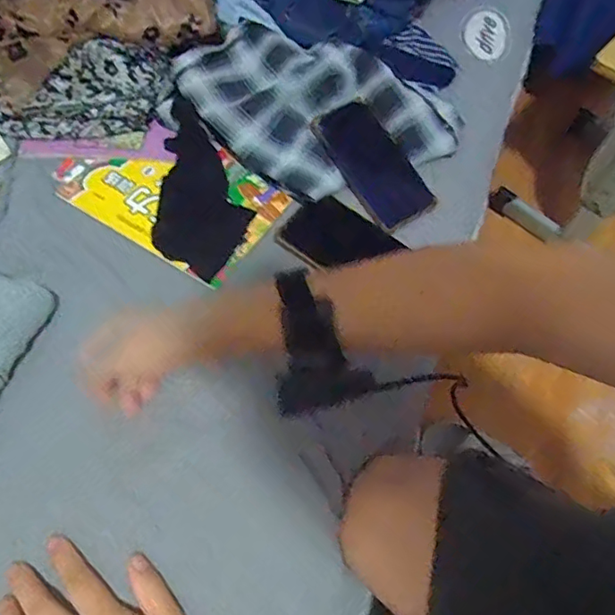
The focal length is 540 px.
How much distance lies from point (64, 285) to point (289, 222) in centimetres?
22.6

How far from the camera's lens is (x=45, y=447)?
0.45 m

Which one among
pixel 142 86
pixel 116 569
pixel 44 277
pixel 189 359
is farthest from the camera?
pixel 142 86

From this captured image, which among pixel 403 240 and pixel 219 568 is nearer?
pixel 219 568

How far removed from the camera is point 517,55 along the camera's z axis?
0.78 metres

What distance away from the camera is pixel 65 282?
0.52 metres

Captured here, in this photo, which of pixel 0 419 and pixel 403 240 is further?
pixel 403 240

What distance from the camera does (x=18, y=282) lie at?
47.4 cm

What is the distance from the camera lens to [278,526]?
451 millimetres

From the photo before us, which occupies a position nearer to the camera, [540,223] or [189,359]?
[189,359]

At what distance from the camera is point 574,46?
112.7cm

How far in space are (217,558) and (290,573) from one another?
6.0cm

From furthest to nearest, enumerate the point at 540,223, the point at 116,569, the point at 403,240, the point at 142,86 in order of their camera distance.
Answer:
the point at 540,223 > the point at 142,86 > the point at 403,240 > the point at 116,569

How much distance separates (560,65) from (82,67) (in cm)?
101.3

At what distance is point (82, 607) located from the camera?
1.291 feet

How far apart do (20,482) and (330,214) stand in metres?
0.37

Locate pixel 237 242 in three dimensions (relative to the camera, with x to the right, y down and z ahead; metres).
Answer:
(-0.071, -0.066, 0.554)

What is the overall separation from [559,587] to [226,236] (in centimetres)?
41.5

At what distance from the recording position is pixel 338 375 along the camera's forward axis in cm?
38.9

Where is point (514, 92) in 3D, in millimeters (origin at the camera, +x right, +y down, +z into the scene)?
(299, -311, 786)

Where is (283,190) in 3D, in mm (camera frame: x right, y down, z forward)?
(-25, -125, 581)

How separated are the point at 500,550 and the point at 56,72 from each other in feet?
2.06

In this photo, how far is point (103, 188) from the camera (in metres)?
0.58
